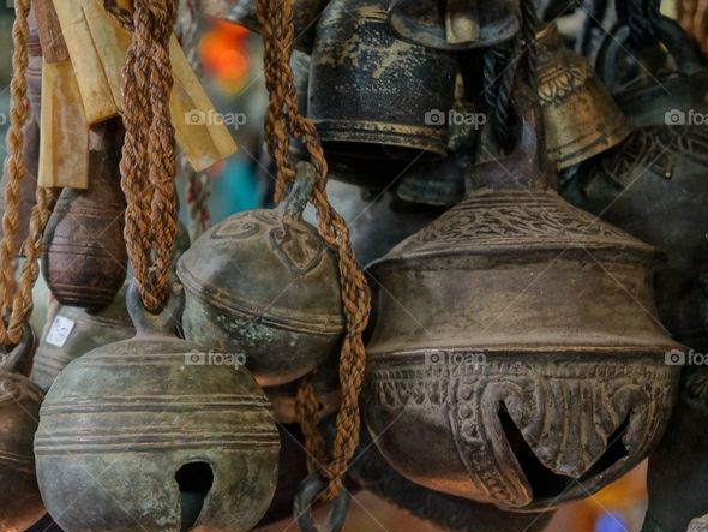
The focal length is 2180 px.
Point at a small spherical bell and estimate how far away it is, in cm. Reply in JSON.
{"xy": [156, 442], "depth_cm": 68.0}
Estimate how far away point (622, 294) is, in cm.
74.2
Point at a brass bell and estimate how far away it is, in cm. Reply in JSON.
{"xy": [516, 345], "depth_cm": 72.6}
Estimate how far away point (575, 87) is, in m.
0.78
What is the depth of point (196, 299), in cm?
72.8
